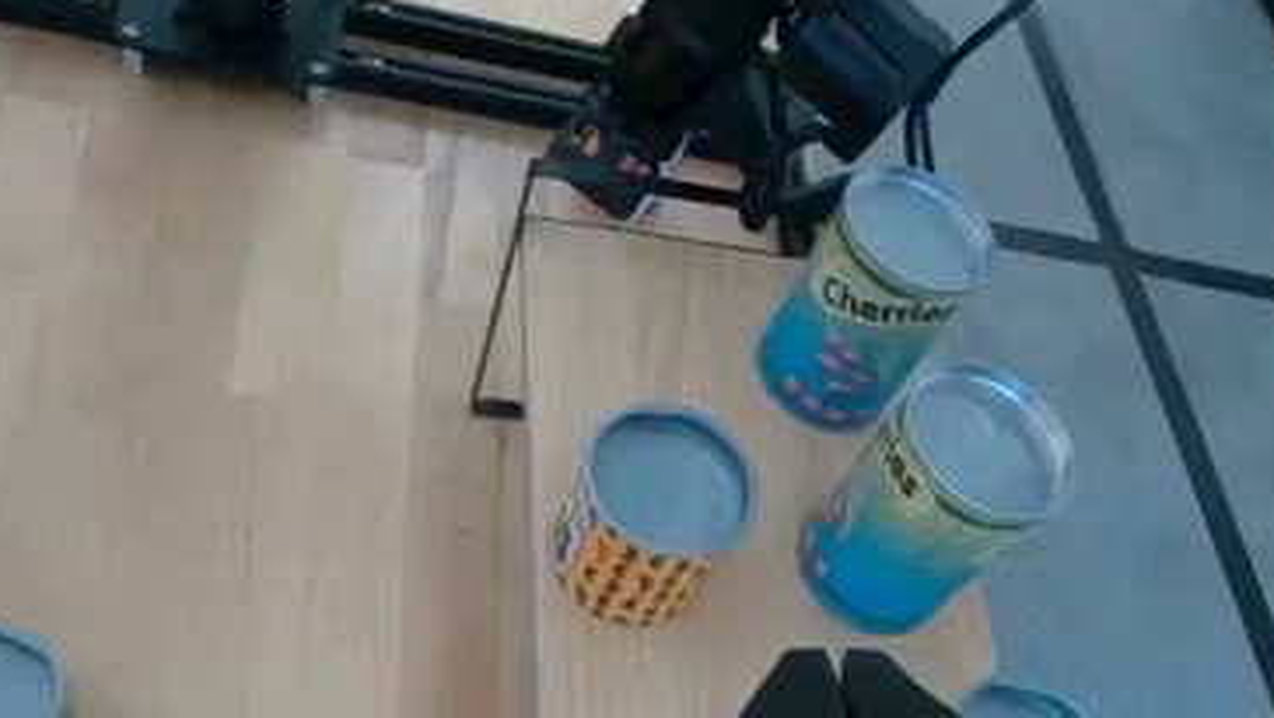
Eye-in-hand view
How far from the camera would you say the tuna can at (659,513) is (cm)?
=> Close to 40.1 centimeters.
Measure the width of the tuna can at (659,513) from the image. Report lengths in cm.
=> Looks like 5.8 centimeters.
